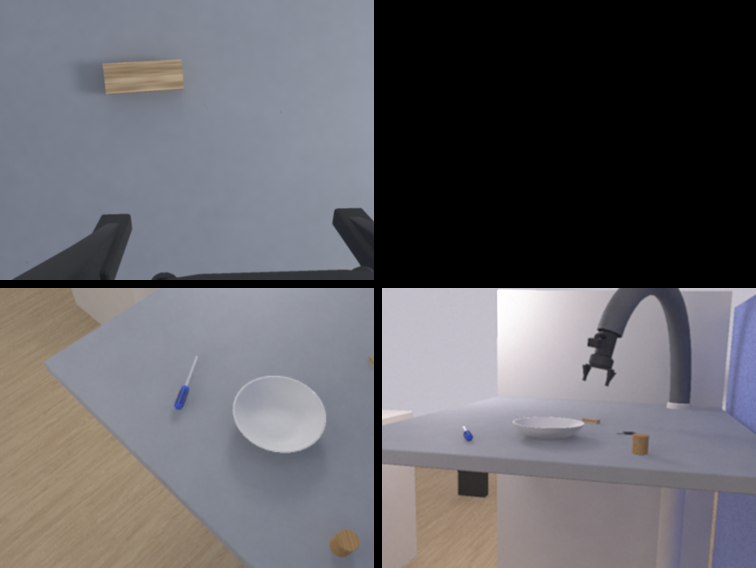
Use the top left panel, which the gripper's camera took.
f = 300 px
1. How far away does the point at (x=27, y=185) sit from the point where this was shot?
Roughly 20.0 cm from the viewpoint.
2. How far off is the block at (x=143, y=76) from whoever took this picture?
Estimated at 18.6 cm.
3. how far away is the point at (x=111, y=119) from the camera in this shot
I'd say 19.9 cm.
4. Tell me the distance from the camera to the point at (x=121, y=159).
About 20.3 cm from the camera.
